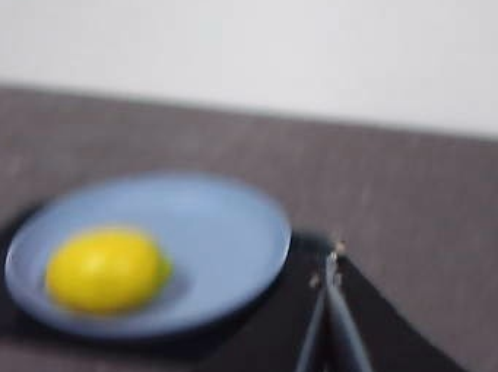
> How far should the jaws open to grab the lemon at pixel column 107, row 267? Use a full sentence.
The real width of the lemon at pixel column 107, row 267 is roughly 7.8 cm.
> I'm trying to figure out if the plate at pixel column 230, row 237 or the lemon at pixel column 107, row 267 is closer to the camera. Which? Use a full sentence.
Comparing how far the plate at pixel column 230, row 237 and the lemon at pixel column 107, row 267 are from the camera, the nearer is the lemon.
